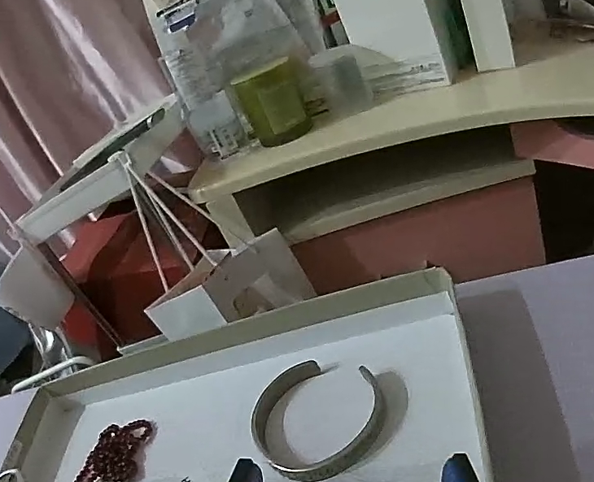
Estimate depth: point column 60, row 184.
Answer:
71.4 cm
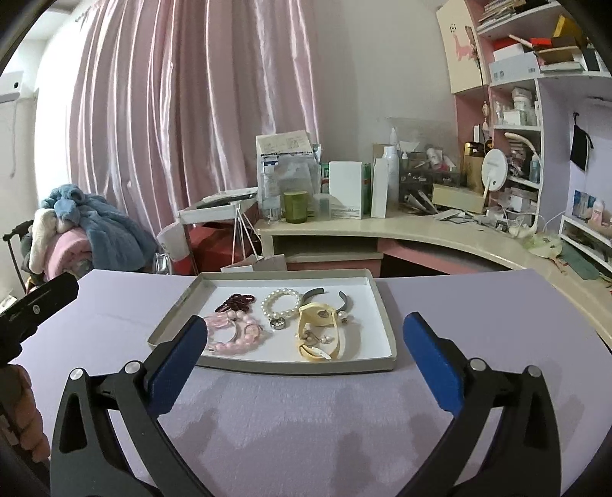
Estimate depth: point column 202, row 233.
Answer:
80.1 cm
